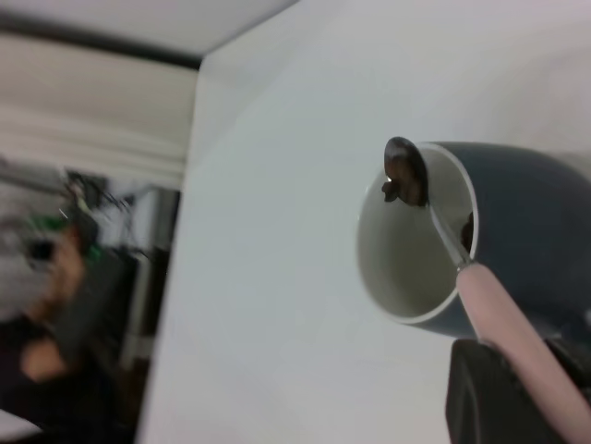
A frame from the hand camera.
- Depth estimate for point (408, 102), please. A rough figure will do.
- 39 cm
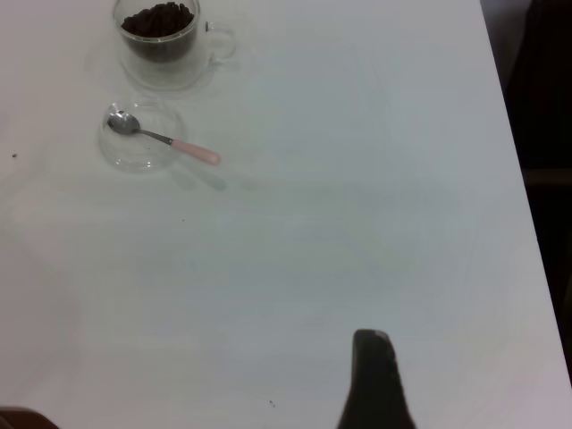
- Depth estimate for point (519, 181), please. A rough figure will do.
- 56 cm
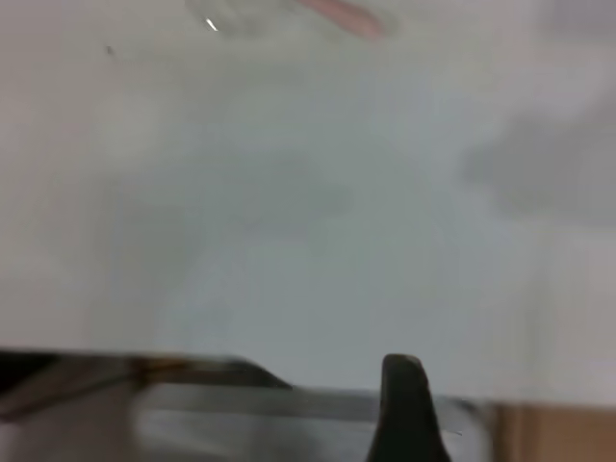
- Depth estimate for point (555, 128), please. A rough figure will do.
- 35 cm
